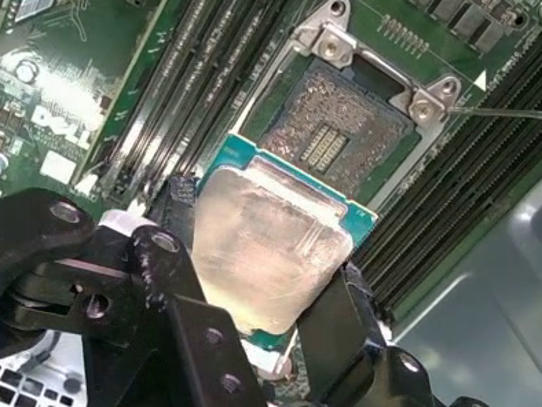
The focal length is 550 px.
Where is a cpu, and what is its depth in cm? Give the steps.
Pixel: (264, 250)
Endpoints: (194, 205), (325, 285)
Size in the image = sqrt((325 - 194)**2 + (285 - 205)**2) = 153 px
True size ~ 4.1 cm
Distance = focal length * true size / size in the image = 550 * 4.1 / 153 = 14.7 cm
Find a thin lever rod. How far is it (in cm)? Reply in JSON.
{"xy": [527, 114], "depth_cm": 21.8}
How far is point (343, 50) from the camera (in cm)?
20.7
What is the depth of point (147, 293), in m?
0.097
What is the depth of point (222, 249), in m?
0.143
